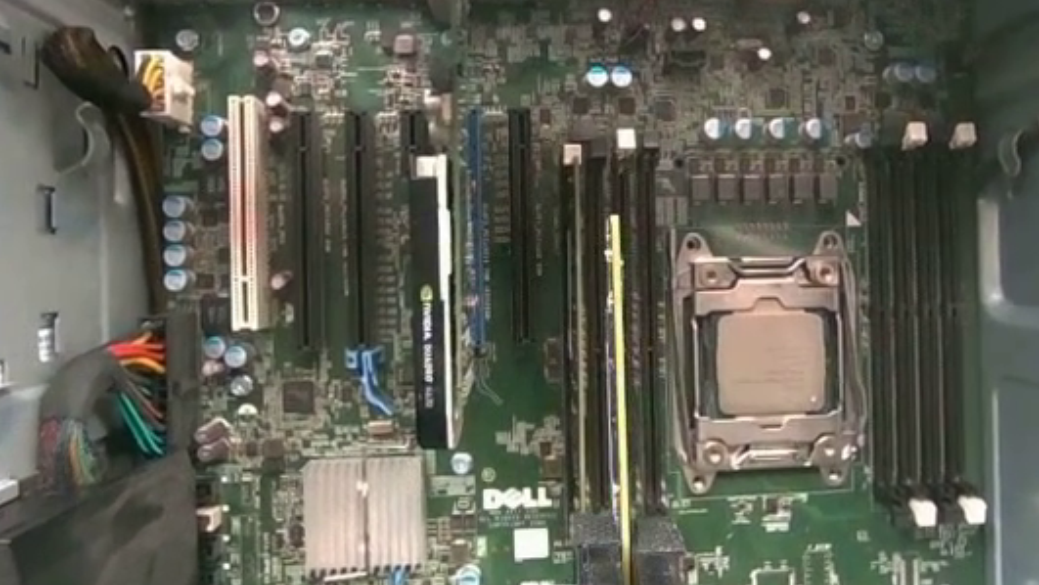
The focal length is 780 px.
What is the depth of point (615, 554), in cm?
14.4
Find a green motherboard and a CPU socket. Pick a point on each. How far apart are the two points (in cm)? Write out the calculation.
Green motherboard: at (762, 96), depth ≈ 31.1 cm
CPU socket: at (766, 388), depth ≈ 30.3 cm
Difference across the image ≈ 11.6 cm
Depth difference = 31.1 - 30.3 = 0.8 cm
Distance = sqrt(difference across the image^2 + depth difference^2) = sqrt(11.6^2 + 0.8^2) = 11.6 cm
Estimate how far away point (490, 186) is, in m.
0.303
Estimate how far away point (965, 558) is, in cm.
31.6
